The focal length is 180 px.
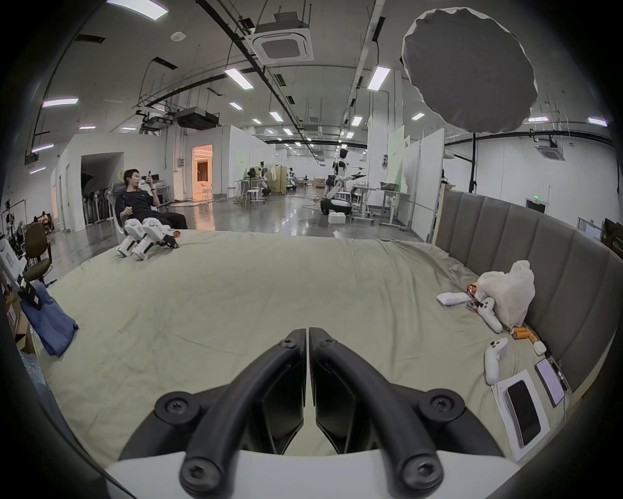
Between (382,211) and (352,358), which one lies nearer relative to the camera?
(352,358)

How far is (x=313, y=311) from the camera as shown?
443 millimetres

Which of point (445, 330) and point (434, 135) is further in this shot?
point (434, 135)

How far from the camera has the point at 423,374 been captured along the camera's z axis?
25.9cm

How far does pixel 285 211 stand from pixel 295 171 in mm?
3007

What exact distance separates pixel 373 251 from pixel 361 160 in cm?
655.4

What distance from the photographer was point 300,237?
0.986 metres

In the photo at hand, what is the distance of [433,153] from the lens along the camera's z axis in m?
2.149

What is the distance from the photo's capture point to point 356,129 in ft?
20.130

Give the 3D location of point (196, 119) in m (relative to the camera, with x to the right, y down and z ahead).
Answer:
(-4.085, -4.599, 4.590)

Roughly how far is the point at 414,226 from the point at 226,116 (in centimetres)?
765.6

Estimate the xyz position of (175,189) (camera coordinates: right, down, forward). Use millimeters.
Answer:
(-5307, -2340, 5659)

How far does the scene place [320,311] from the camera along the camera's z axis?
1.457ft

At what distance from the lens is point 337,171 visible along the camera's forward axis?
148.70 inches

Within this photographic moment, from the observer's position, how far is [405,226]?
10.989ft

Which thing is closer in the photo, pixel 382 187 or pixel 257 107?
pixel 382 187

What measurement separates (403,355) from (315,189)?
267.24 inches

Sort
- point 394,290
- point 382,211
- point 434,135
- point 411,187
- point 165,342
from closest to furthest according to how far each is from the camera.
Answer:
point 165,342, point 394,290, point 434,135, point 411,187, point 382,211

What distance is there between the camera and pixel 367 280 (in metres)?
0.599

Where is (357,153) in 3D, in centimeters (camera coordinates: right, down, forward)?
(173.4, -371.0, 632.2)

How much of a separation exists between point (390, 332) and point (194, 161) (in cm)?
826.2

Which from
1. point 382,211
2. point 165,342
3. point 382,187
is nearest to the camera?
point 165,342

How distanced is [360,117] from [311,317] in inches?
284.44
